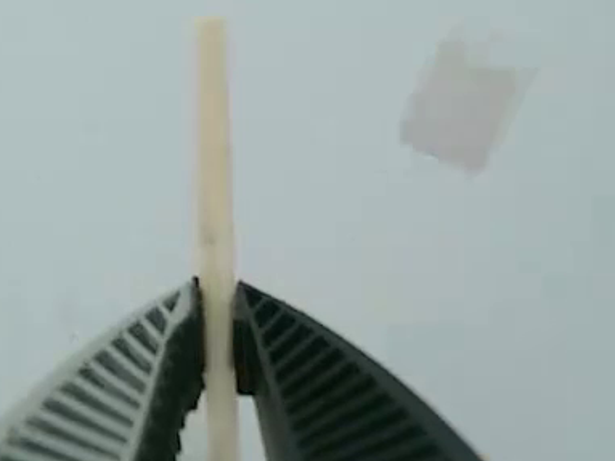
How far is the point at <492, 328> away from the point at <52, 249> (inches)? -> 10.6 inches
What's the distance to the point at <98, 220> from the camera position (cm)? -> 39.5 centimetres
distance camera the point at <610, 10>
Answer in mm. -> 401 millimetres
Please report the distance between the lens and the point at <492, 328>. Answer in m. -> 0.466 metres
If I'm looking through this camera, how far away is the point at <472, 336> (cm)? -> 46.6 centimetres
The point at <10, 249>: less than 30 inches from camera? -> yes
